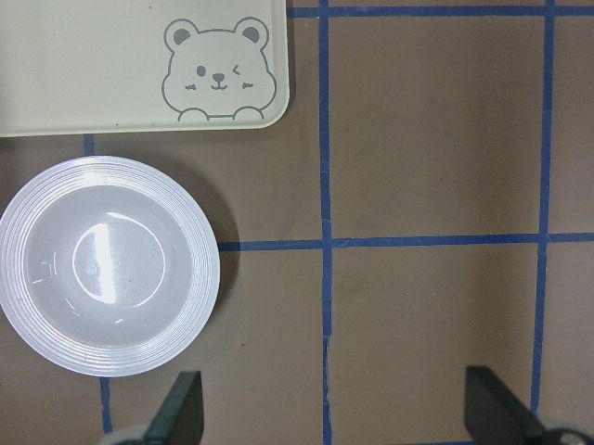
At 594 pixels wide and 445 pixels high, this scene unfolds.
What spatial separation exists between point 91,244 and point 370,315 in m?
0.305

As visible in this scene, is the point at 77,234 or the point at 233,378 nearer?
the point at 77,234

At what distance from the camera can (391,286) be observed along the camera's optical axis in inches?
18.44

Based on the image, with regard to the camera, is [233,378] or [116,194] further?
[233,378]

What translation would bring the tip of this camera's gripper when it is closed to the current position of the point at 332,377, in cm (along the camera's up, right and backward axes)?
(-11.6, 2.3, -31.7)

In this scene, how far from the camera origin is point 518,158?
1.503 feet

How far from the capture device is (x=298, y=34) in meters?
0.435

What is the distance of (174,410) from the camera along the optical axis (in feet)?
0.388

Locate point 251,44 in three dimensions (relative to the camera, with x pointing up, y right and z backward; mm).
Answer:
(178, -52, -433)

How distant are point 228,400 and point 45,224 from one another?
0.265 metres

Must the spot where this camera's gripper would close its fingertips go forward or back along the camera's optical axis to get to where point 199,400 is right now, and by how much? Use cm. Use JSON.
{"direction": "back", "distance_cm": 1.8}

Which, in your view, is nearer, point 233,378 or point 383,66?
point 383,66

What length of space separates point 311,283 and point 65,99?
1.032ft

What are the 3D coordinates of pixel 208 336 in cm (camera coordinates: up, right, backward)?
(-12.8, -10.2, -46.6)

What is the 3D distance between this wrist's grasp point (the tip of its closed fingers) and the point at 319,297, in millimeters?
308

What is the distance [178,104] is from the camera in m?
0.436

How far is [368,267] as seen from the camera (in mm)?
465

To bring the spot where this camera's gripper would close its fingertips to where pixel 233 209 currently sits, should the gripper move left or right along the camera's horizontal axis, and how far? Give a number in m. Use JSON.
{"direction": "left", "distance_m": 0.084}

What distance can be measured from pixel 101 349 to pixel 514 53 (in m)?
0.526

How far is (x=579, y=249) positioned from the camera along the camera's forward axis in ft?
1.549

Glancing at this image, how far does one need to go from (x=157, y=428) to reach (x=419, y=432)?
1.494 ft

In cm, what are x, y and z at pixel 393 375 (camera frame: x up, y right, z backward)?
(-17.4, 10.2, -47.9)

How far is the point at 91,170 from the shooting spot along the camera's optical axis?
0.412m

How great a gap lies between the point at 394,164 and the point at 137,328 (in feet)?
1.049

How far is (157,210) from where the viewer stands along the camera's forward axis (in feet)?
1.405
